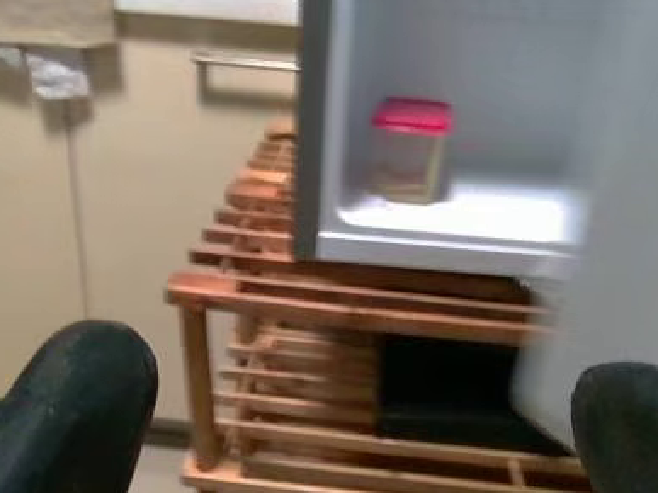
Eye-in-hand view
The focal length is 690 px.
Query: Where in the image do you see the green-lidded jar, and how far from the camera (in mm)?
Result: I can't answer that: there isn't a green-lidded jar in the photo.
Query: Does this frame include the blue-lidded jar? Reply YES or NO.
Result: NO
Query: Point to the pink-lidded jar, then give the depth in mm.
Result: (410, 150), 562mm
